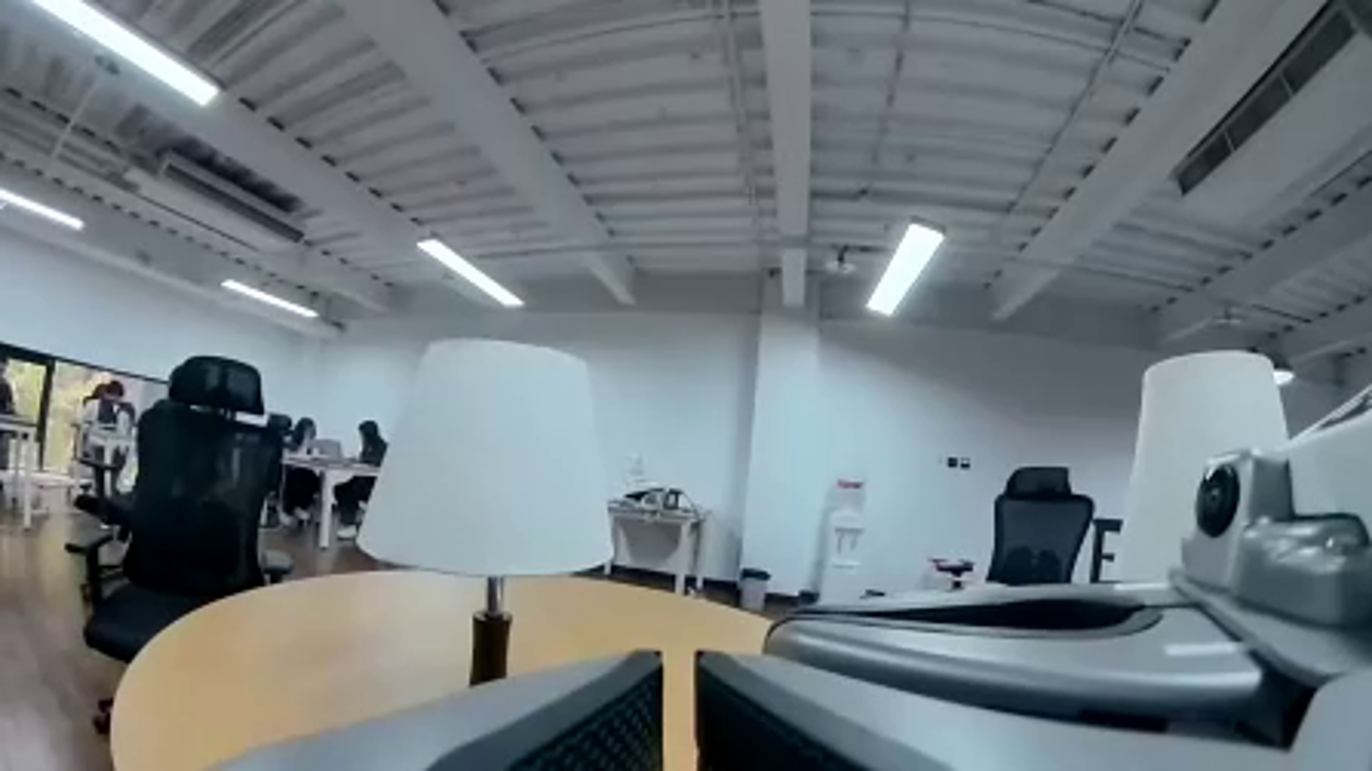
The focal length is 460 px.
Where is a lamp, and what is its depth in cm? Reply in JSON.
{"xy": [492, 477], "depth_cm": 31.0}
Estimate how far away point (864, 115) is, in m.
2.168
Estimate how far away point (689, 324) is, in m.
4.506
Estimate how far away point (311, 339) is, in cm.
526.7
